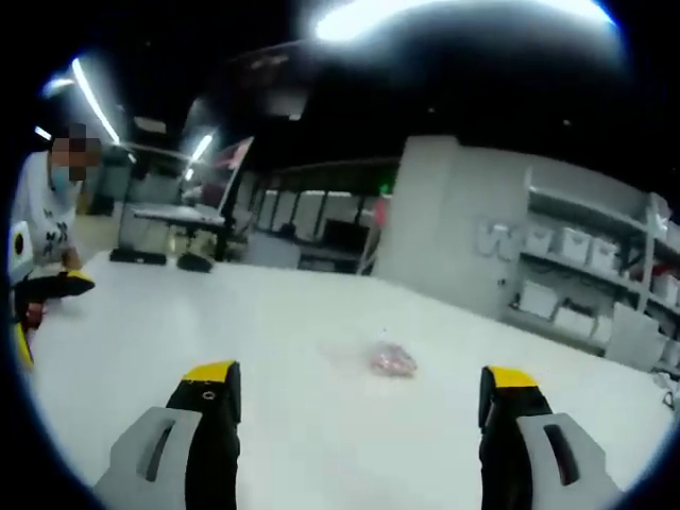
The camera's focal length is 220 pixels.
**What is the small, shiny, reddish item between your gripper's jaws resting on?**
The white tabletop.

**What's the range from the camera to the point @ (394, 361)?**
The point @ (394, 361) sits about 0.28 meters away.

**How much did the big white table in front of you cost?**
I can't tell what the table cost from a photo.

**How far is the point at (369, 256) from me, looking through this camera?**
It's roughly 2.99 meters from the lens.

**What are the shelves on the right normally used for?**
They are normally used for storing and organising things such as bins and boxes.

